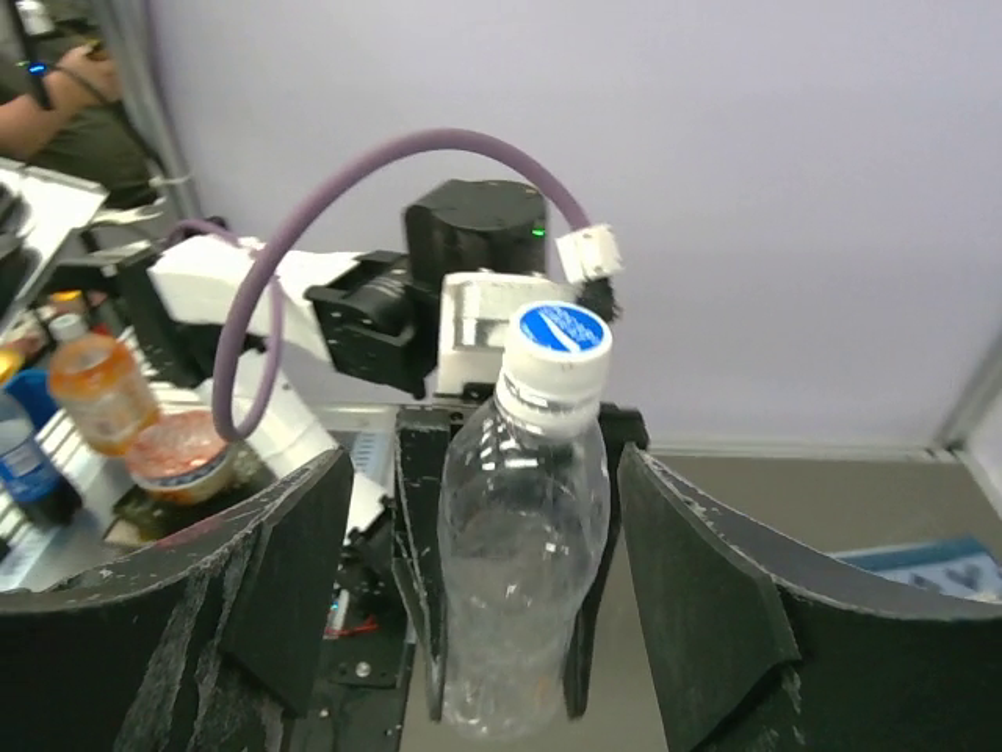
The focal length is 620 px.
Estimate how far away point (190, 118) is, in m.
0.657
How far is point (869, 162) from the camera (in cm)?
64.1
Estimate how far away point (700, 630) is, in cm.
9.1
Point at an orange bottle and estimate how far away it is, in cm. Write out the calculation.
Pixel: (99, 384)
Opposite edges: (62, 406), (130, 356)
Apparent span = sqrt((130 - 62)**2 + (406 - 356)**2) = 84 px
True span ~ 10.0 cm
Distance from the camera = focal length * true span / apparent span = 620 * 10.0 / 84 = 73.8 cm
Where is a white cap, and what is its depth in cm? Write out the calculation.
Pixel: (558, 348)
Opposite edges: (541, 433), (567, 302)
Apparent span = sqrt((567 - 541)**2 + (433 - 302)**2) = 134 px
True span ~ 3.9 cm
Distance from the camera = focal length * true span / apparent span = 620 * 3.9 / 134 = 18.0 cm
